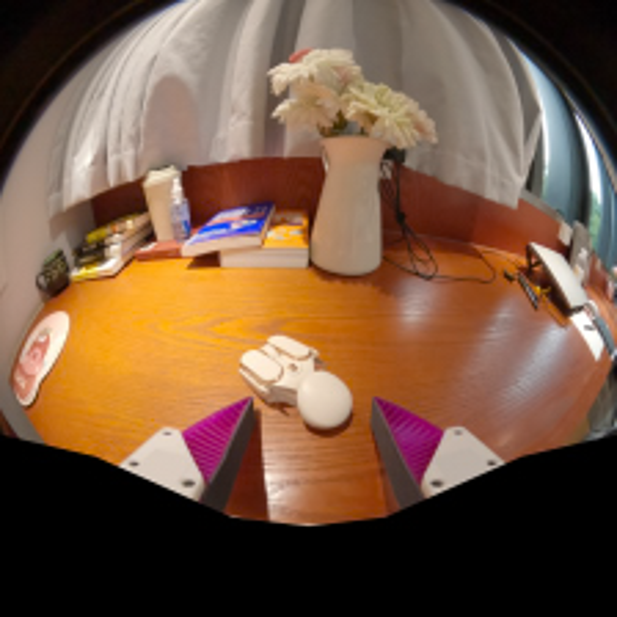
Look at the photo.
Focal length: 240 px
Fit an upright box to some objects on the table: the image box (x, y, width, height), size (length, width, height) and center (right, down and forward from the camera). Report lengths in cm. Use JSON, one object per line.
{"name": "white plastic gadget", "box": [240, 336, 113, 94], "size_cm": [10.3, 5.8, 3.4], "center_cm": [-0.9, 6.5, 20.2]}

